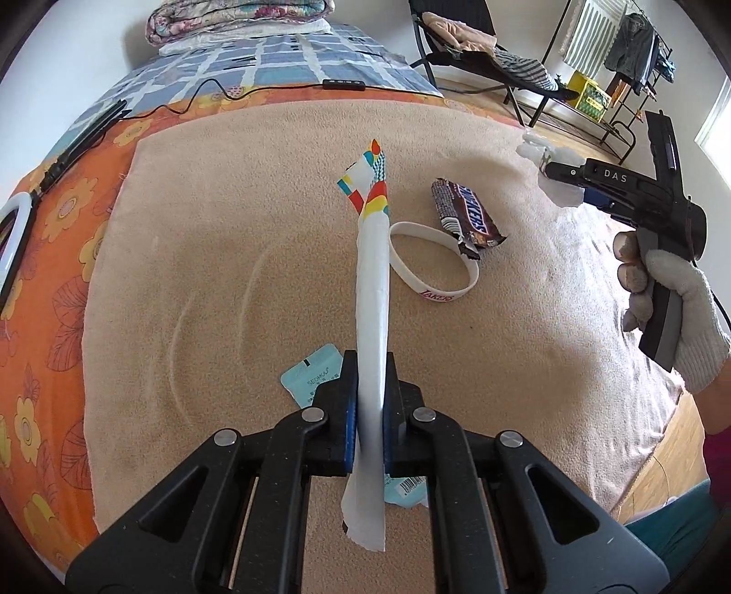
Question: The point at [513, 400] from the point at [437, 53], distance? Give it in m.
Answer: 1.141

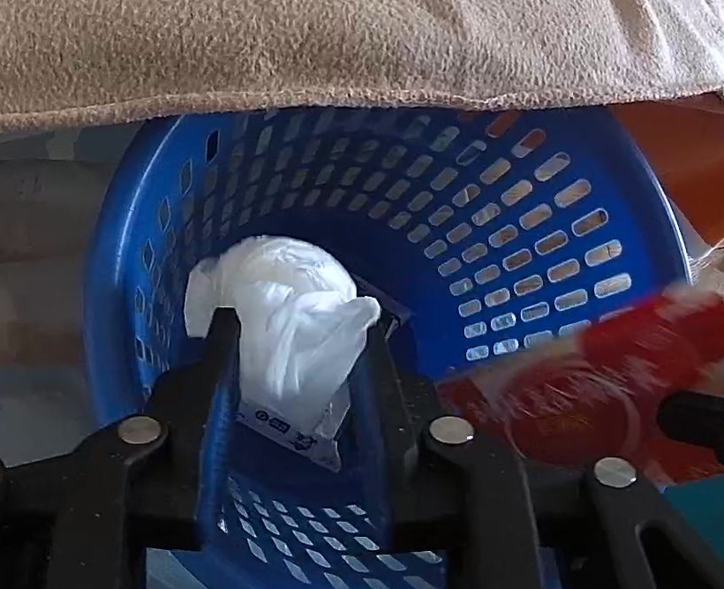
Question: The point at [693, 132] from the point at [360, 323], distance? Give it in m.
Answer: 0.351

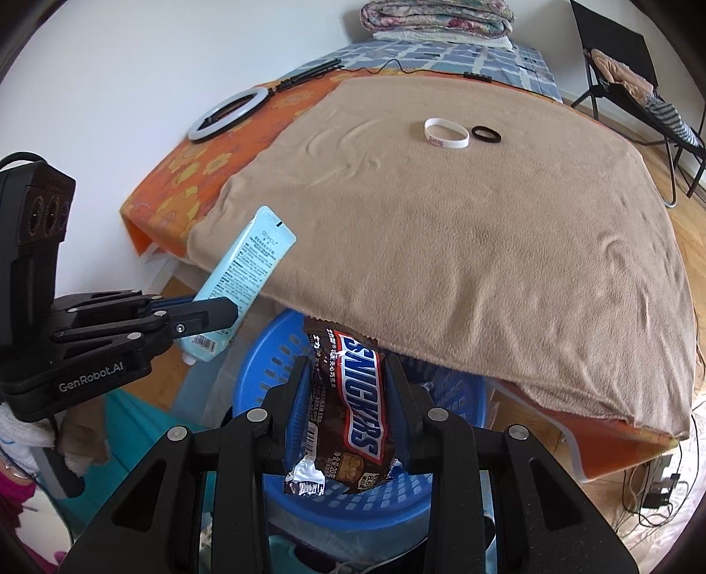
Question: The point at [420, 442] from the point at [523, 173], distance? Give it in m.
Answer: 0.315

